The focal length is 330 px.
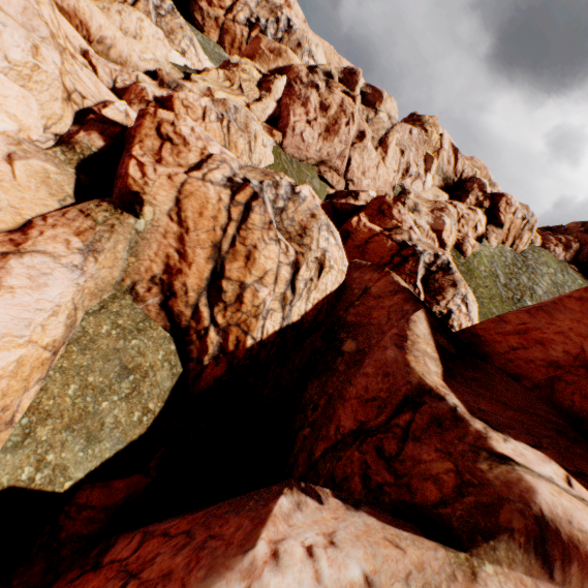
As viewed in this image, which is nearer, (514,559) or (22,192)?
(514,559)

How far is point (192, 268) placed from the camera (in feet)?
44.1

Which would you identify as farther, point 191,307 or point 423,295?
point 423,295

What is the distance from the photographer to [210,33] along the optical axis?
230 feet

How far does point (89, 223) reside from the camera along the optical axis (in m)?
12.0

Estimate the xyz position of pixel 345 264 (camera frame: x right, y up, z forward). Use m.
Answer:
(2.88, 1.65, 18.41)

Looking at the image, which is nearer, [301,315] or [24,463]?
[24,463]

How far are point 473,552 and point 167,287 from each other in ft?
40.3

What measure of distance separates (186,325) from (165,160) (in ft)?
22.9

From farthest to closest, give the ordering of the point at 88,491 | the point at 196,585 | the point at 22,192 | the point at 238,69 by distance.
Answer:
the point at 238,69
the point at 22,192
the point at 88,491
the point at 196,585

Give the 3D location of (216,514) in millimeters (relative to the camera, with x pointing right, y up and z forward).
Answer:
(-1679, -4774, 7025)

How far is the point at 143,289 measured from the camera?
1308 cm

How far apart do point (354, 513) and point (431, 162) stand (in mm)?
41612

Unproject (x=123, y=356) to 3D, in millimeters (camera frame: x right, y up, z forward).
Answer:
(-5981, -2187, 11677)

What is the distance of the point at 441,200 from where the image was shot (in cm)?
3803

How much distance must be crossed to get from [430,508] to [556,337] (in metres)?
13.3

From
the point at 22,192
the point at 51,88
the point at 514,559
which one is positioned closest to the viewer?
the point at 514,559

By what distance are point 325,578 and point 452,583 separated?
2540mm

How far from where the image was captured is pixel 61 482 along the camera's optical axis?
353 inches

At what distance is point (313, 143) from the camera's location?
25874 millimetres

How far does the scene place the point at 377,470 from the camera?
8855 millimetres

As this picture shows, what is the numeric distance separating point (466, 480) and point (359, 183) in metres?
26.3

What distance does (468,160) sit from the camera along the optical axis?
48092 millimetres
